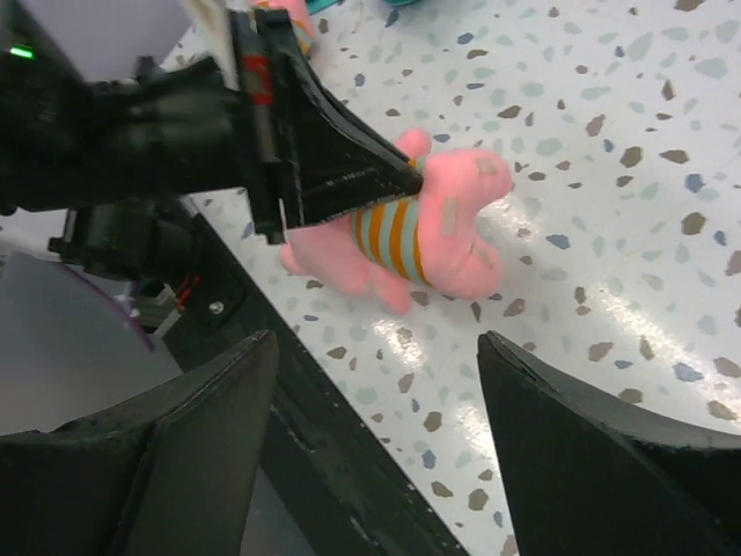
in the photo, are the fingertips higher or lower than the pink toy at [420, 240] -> lower
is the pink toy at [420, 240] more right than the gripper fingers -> yes
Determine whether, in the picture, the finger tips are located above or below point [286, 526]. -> above
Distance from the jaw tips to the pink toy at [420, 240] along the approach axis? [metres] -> approx. 0.100 metres
